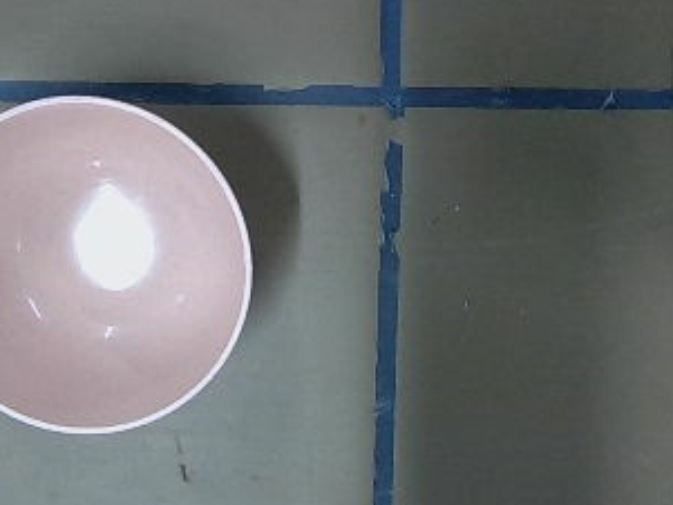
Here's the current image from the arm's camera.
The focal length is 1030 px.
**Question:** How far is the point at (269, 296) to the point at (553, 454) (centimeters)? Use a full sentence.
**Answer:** From the point at (269, 296) to the point at (553, 454) it is 16.5 centimetres.

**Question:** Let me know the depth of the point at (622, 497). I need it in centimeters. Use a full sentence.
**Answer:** The estimated depth of the point at (622, 497) from the camera is 53.6 centimetres.

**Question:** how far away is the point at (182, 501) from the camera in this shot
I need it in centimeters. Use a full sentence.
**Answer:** The point at (182, 501) is at a depth of 53.6 centimetres.

